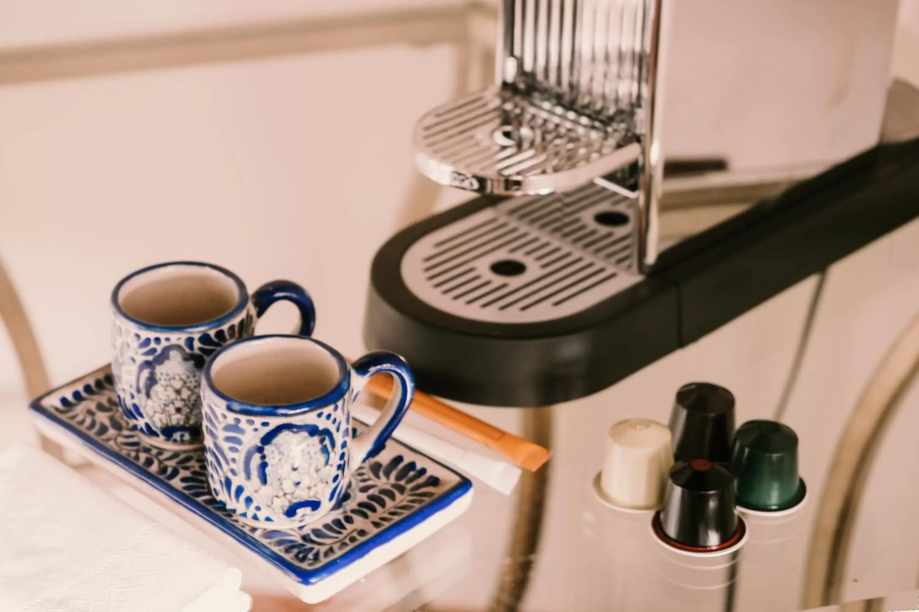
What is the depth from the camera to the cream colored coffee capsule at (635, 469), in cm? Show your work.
Opposite edges: (635, 418), (635, 510)
True size across the view: about 3.6 cm
Size in pixels = 510 - 418 = 92 px
Focal length: about 2590 px
Depth = focal length * true size / size in pixels = 2590 * 3.6 / 92 = 101.3 cm
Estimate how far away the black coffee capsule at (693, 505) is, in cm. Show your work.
Opposite edges: (699, 459), (699, 551)
True size across the view: about 3.5 cm
Size in pixels = 551 - 459 = 92 px
Depth = focal length * true size / size in pixels = 2590 * 3.5 / 92 = 98.5 cm
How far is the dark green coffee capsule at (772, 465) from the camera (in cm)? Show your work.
Opposite edges: (767, 420), (767, 511)
True size across the view: about 3.6 cm
Size in pixels = 511 - 420 = 91 px
Depth = focal length * true size / size in pixels = 2590 * 3.6 / 91 = 102.5 cm
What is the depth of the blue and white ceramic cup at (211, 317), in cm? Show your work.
Opposite edges: (112, 328), (314, 328)
True size across the view: about 8.0 cm
Size in pixels = 314 - 112 = 202 px
Depth = focal length * true size / size in pixels = 2590 * 8.0 / 202 = 102.6 cm
